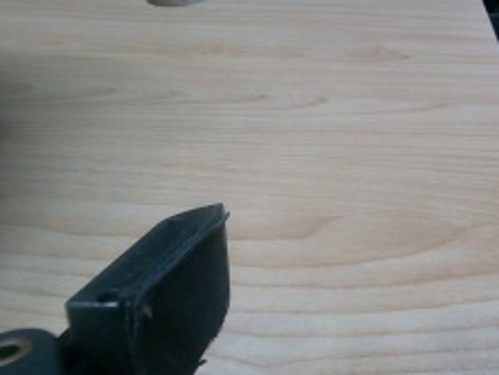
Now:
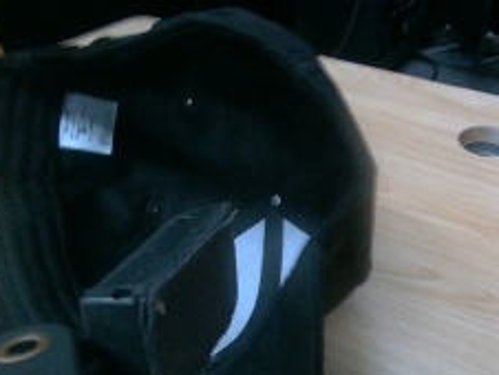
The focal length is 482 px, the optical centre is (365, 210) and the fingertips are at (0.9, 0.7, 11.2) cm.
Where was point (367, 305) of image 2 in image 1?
[25, 126]
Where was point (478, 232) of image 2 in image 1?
[163, 55]
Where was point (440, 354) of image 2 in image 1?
[112, 141]
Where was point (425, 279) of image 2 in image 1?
[99, 95]
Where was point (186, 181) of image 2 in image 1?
out of view
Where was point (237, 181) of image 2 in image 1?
out of view
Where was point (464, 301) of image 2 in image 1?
[144, 101]
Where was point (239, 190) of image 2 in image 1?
out of view
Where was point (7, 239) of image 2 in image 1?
out of view
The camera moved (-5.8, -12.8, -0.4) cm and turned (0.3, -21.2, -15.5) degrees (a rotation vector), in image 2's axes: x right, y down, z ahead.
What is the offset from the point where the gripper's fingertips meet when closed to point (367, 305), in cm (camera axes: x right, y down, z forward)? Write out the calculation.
Match in image 1: (25, 126)
Lens distortion: small
With the camera's turn undone = (25, 126) rotated by (-0.3, 21.2, 15.5) degrees = (271, 88)
Parallax in y = 88 - 305 = -217 px
Pixels from centre = 88 - 210 = -122 px
Depth = (focal length * move down - pixels from centre * move ahead) / parallax = (482 * (-12.8) - (-122) * (-0.4)) / (-217) = (-6169.6 - 48.8) / (-217) = -6218.4 / (-217) = 28.7 cm
Right of the camera = (x - centre x) * depth / focal length = (367 - 365) * 28.7 / 482 = 0.1 cm
Down from the camera = (y - centre y) * depth / focal length = (305 - 210) * 28.7 / 482 = 5.7 cm
Offset = (right, down, depth) - fingertips = (0.1, 5.7, 28.7) - (0.9, 0.7, 11.2) = (-0.8, 5.0, 17.5) cm
Would the fingertips close on that exact spot? no
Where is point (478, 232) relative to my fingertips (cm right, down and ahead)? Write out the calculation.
Match in image 1: (163, 55)
Lens distortion: small
With the camera's turn undone = (163, 55) rotated by (-0.3, 21.2, 15.5) degrees = (394, 45)
Parallax in y = 45 - 232 = -187 px
Pixels from centre = 45 - 210 = -165 px
Depth = (focal length * move down - pixels from centre * move ahead) / parallax = (482 * (-12.8) - (-165) * (-0.4)) / (-187) = (-6169.6 - 66) / (-187) = -6235.6 / (-187) = 33.3 cm
Right of the camera = (x - centre x) * depth / focal length = (478 - 365) * 33.3 / 482 = 7.8 cm
Down from the camera = (y - centre y) * depth / focal length = (232 - 210) * 33.3 / 482 = 1.5 cm
Offset = (right, down, depth) - fingertips = (7.8, 1.5, 33.3) - (0.9, 0.7, 11.2) = (6.9, 0.8, 22.1) cm
Would the fingertips close on that exact spot? no
